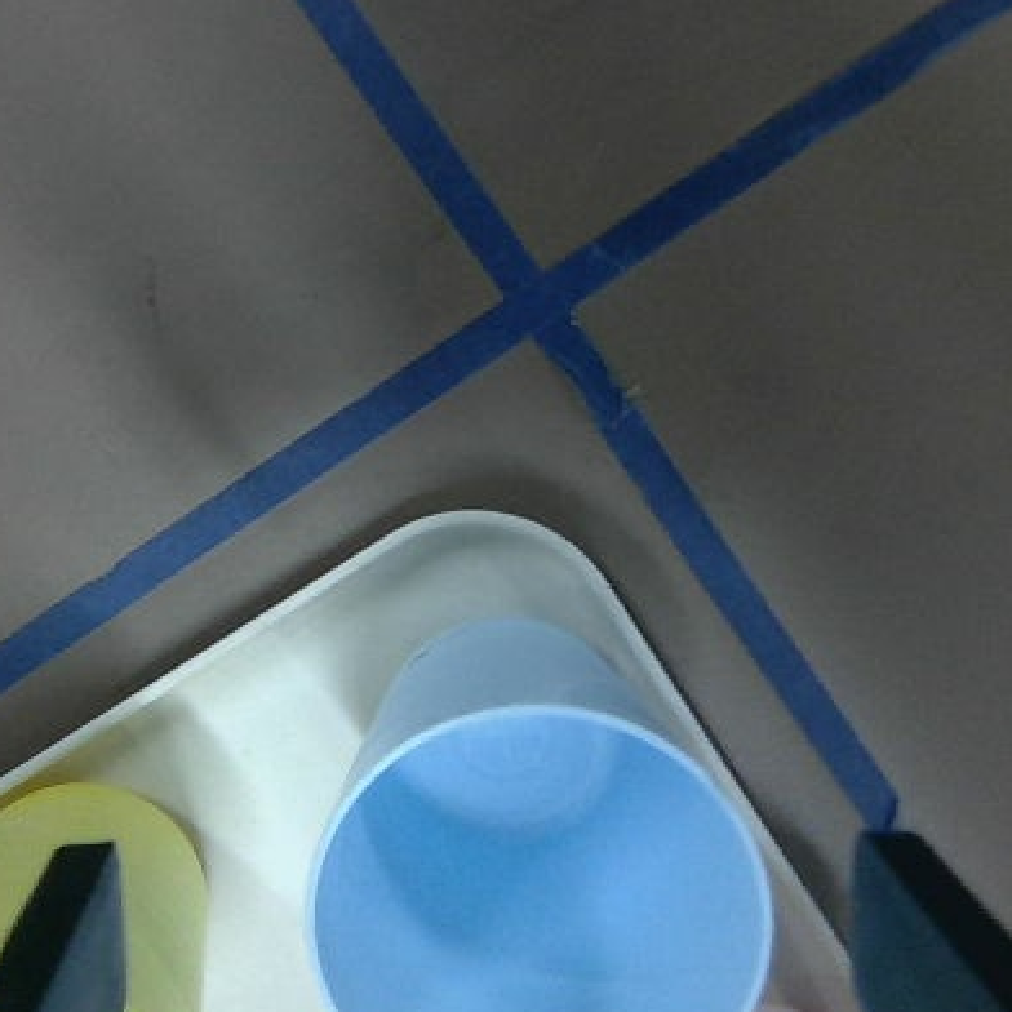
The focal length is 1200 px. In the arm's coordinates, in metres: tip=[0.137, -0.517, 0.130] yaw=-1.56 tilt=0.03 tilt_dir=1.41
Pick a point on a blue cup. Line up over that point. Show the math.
Blue cup: at (538, 881)
Where the gripper would land: (459, 636)
Error right in the picture ≈ 0.016 m
Error up in the picture ≈ -0.050 m
Picture right, in the arm's axes = (cos(yaw), sin(yaw)) = (cos(-1.56), sin(-1.56)) = (0.011, -1.000)
Picture up, in the arm's axes = (-sin(yaw), cos(yaw)) = (1.000, 0.011)
Move = error right × picture right + error up × picture up = 0.016 × (0.011, -1.000) + (-0.050) × (1.000, 0.011) = (-0.050, -0.017) m
New position = tip + move = (0.137, -0.517) + (-0.050, -0.017) = (0.087, -0.534) m
Distance to move = √((-0.050)² + (-0.017)²) = 0.053 m
Lined up already (within 0.02 m)? 0.053 ≥ 0.02, so no
